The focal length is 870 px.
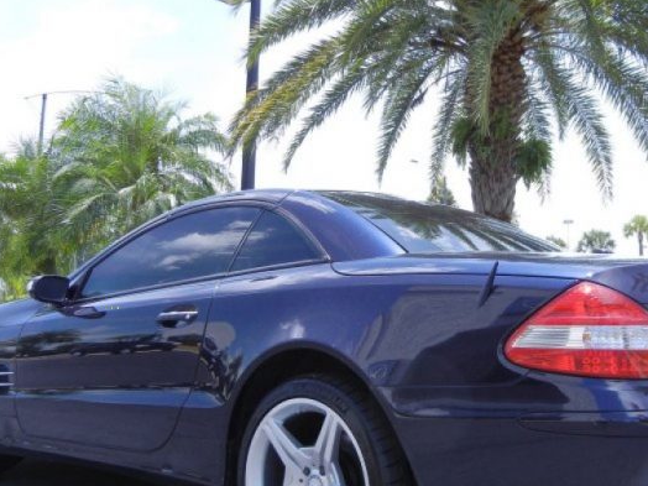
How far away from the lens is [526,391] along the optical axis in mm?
2446

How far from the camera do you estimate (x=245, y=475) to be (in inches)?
120

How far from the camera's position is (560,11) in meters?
9.57

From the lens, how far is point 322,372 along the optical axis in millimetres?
2962

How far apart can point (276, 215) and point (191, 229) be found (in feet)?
1.78

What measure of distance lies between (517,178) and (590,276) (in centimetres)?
863

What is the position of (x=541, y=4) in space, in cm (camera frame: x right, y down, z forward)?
(254, -279, 1009)

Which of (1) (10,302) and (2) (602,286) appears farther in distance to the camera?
(1) (10,302)

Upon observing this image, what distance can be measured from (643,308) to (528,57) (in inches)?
361

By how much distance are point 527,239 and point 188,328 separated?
1541mm

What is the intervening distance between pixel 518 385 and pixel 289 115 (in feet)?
28.5

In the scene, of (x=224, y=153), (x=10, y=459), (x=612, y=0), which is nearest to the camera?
(x=10, y=459)

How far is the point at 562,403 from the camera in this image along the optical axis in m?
2.39

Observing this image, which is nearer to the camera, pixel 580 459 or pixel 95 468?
pixel 580 459

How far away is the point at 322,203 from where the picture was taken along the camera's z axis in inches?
137

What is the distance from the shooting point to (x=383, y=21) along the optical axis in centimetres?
1045

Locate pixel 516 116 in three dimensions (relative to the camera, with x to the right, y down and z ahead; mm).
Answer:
(2359, -1547, 10588)

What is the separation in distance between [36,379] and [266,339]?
5.12ft

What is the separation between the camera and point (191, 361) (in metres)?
3.33

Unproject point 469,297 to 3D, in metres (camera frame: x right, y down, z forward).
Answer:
(0.44, 0.17, 2.63)

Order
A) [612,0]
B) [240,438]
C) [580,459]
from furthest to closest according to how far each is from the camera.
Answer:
[612,0], [240,438], [580,459]

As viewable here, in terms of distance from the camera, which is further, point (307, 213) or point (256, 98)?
point (256, 98)

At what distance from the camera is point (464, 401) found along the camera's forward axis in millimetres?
2532
